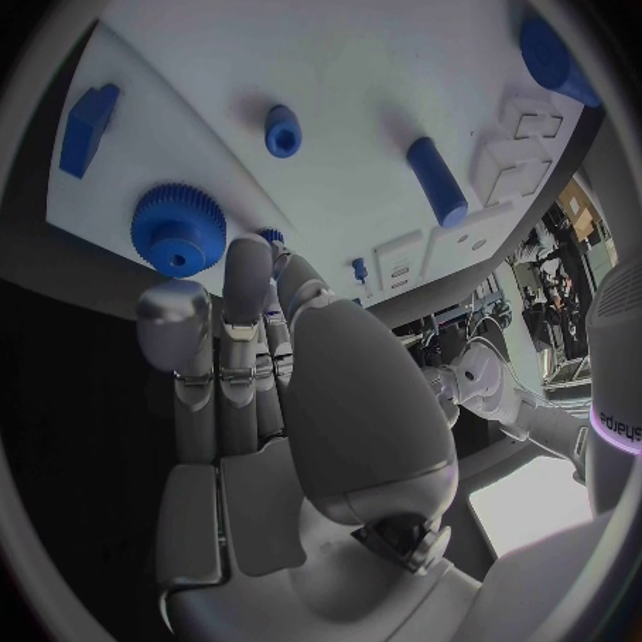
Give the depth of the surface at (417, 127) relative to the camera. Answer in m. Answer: 0.067 m, roughly.
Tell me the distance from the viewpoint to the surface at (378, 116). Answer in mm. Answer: About 62 mm.
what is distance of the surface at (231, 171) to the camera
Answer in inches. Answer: It's 3.1 in away.
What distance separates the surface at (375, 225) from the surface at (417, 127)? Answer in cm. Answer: I'd say 8.0 cm.
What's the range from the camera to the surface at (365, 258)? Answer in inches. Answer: Roughly 7.6 in.
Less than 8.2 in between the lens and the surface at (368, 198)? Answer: yes
